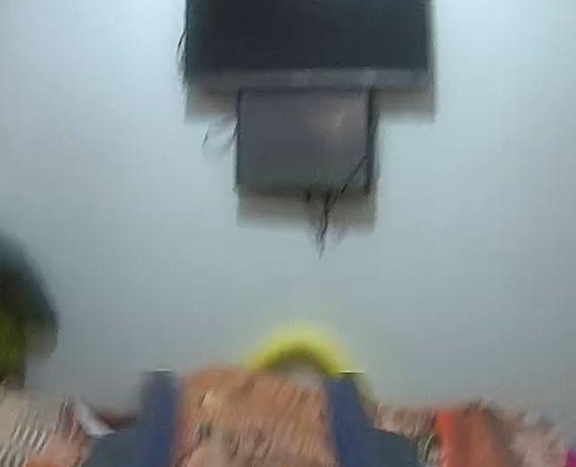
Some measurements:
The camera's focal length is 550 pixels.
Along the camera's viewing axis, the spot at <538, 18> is 5 feet out.
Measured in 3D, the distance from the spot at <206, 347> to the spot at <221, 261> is 1 foot.
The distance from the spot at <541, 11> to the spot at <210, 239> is 4 feet.
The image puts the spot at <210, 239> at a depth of 6 feet.
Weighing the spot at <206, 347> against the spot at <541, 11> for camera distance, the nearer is the spot at <541, 11>.
